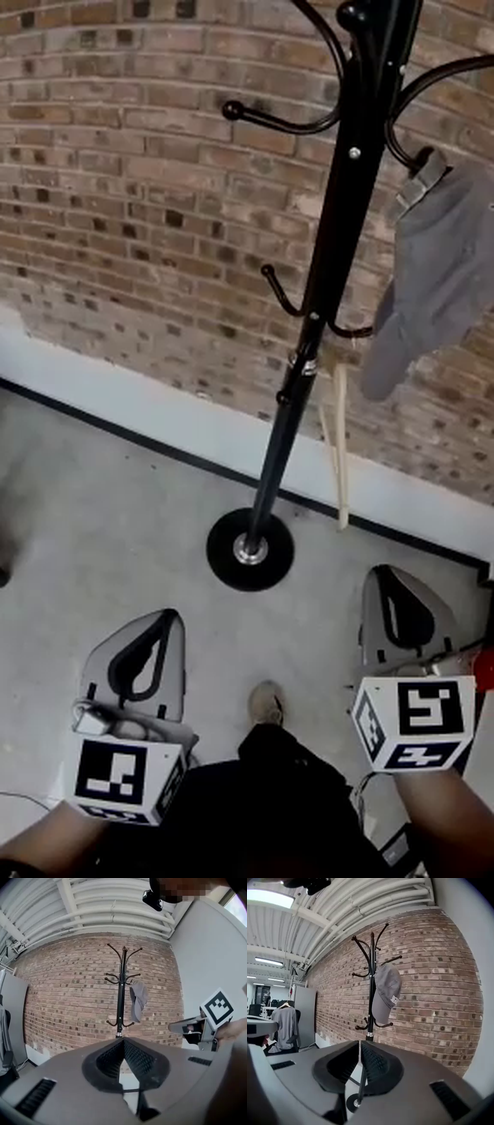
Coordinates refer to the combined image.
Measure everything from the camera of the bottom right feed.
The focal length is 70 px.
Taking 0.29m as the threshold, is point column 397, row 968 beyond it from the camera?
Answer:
yes
